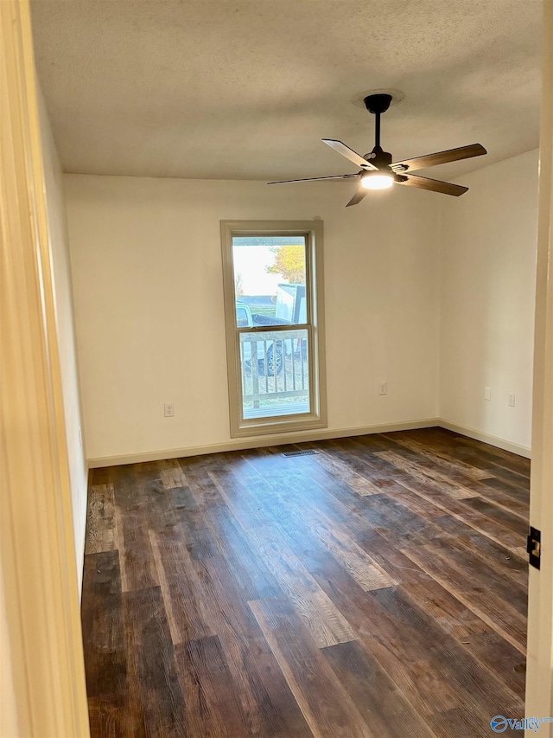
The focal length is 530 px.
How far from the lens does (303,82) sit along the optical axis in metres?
2.62

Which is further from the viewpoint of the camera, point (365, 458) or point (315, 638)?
point (365, 458)

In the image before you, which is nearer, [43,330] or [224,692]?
[43,330]

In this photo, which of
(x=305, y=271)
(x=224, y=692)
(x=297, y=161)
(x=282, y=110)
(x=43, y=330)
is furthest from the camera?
(x=305, y=271)

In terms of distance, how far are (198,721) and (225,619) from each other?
0.57 meters

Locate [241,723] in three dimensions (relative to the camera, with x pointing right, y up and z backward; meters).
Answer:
(-0.12, -1.19, -1.78)

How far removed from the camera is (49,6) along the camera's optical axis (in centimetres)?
187

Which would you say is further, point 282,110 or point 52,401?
point 282,110

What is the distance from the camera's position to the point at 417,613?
2352 mm

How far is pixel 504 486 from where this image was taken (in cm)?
383

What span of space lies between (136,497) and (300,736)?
2.44m

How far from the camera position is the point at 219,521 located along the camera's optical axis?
340 cm

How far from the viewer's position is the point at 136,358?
4.61 meters

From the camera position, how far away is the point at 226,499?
376cm

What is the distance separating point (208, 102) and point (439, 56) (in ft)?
3.88

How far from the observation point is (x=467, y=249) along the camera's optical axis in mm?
4988

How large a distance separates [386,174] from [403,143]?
1061 mm

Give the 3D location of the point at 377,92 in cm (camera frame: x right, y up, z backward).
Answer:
(53, 145, -277)

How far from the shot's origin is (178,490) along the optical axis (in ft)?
13.0

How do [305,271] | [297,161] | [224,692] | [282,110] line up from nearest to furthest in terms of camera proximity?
[224,692]
[282,110]
[297,161]
[305,271]

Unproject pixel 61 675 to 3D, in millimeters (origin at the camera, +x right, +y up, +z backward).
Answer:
(-273, -390, -673)

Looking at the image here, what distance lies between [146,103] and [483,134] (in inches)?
89.5

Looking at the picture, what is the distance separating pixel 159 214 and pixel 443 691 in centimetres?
397
